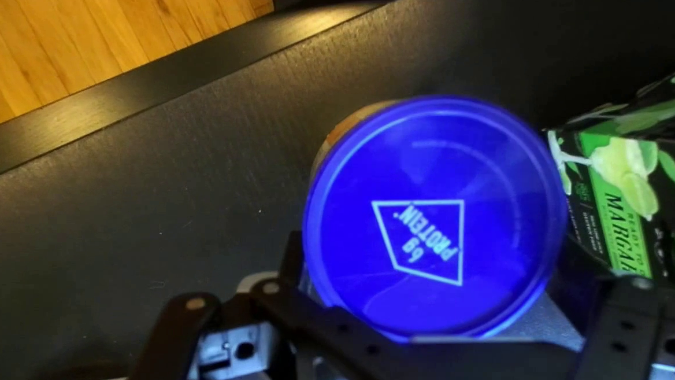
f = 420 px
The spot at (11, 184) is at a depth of 25.5 cm.
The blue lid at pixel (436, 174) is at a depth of 13.6 cm.
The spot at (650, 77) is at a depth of 25.9 cm.
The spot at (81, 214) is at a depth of 26.0 cm.
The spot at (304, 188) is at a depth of 26.5 cm.
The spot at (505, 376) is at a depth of 8.4 cm.
